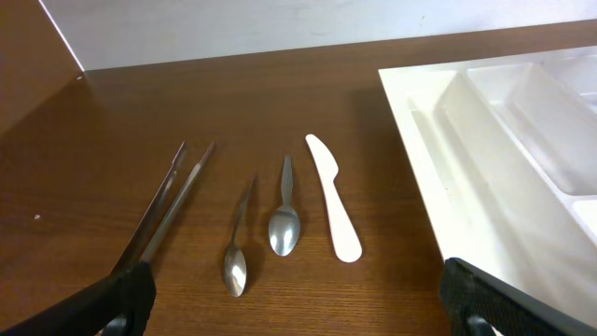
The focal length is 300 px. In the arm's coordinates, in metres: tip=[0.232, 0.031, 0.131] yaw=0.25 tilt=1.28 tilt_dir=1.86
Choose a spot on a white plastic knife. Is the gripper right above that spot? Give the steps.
White plastic knife: at (345, 239)
Going straight down, the gripper lands: below the image
Error right in the image ≈ 0.023 m
Error up in the image ≈ 0.106 m
Image right, in the arm's axes = (cos(yaw), sin(yaw)) = (cos(0.25), sin(0.25)) = (0.969, 0.247)
Image up, in the arm's axes = (-sin(yaw), cos(yaw)) = (-0.247, 0.969)
Move = error right * image right + error up * image up = 0.023 * (0.969, 0.247) + 0.106 * (-0.247, 0.969) = (-0.004, 0.108) m
Goal = tip + move = (0.232, 0.031) + (-0.004, 0.108) = (0.228, 0.139) m
Distance to move = sqrt((-0.004)^2 + 0.108^2) = 0.108 m
Lined up (within 0.02 m)? 0.108 >= 0.02, so no
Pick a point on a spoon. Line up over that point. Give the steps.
Spoon: at (284, 222)
Going straight down, the gripper lands: below the image
Error right in the image ≈ -0.029 m
Error up in the image ≈ 0.120 m
Image right, in the arm's axes = (cos(yaw), sin(yaw)) = (cos(0.25), sin(0.25)) = (0.969, 0.247)
Image up, in the arm's axes = (-sin(yaw), cos(yaw)) = (-0.247, 0.969)
Move = error right * image right + error up * image up = -0.029 * (0.969, 0.247) + 0.120 * (-0.247, 0.969) = (-0.058, 0.109) m
Goal = tip + move = (0.232, 0.031) + (-0.058, 0.109) = (0.174, 0.140) m
Distance to move = sqrt((-0.058)^2 + 0.109^2) = 0.123 m
Lined up to begin with (within 0.02 m)? 0.123 >= 0.02, so no
